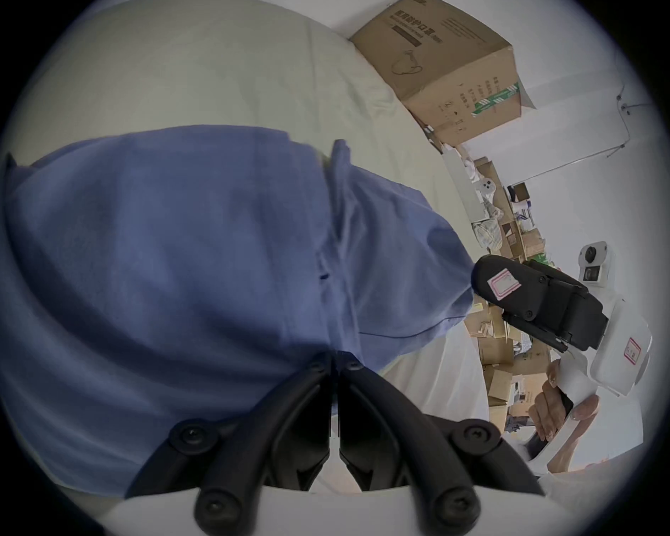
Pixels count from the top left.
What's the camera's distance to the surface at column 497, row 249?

70.2 centimetres

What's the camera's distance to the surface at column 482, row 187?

58.3 centimetres

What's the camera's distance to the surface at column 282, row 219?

12.3 centimetres

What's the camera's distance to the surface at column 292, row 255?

12.1 centimetres

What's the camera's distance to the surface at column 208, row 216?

9.6 centimetres

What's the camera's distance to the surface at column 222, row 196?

10.3 centimetres

